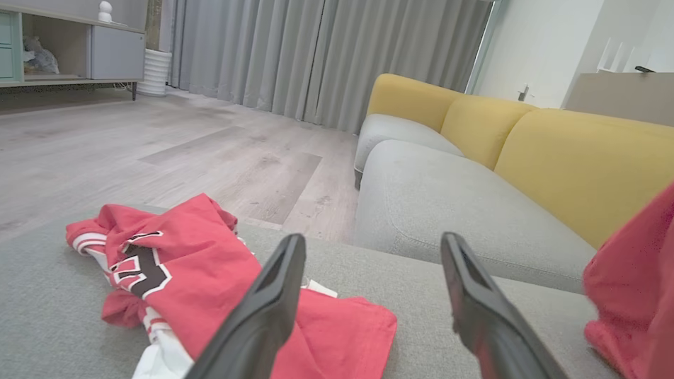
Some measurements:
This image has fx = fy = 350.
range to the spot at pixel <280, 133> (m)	2.85
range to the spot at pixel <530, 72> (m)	2.17
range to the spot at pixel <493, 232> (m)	0.68
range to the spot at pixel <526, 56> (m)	2.28
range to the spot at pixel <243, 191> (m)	1.52
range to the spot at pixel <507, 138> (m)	1.58
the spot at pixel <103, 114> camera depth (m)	2.19
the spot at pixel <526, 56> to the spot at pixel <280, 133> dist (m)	1.87
